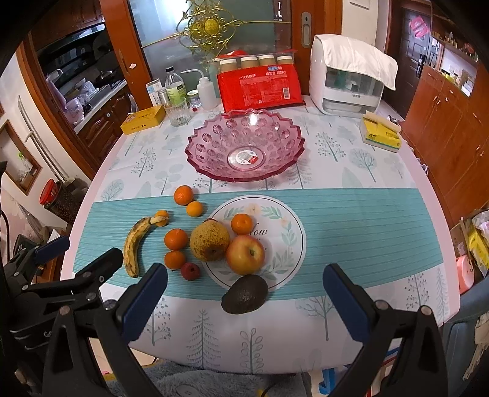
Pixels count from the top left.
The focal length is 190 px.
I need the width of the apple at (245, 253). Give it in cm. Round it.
6 centimetres
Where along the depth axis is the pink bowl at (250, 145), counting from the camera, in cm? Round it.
48 centimetres
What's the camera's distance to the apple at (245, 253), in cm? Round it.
28 centimetres
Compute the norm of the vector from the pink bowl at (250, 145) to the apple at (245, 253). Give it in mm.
316 millimetres
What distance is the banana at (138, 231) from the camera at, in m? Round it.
0.35 metres
